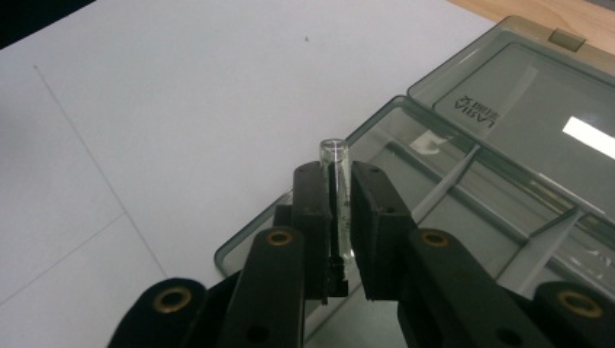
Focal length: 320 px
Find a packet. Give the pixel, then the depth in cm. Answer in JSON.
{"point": null, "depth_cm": null}
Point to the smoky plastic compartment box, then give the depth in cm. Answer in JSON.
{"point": [509, 210], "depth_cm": 17.5}
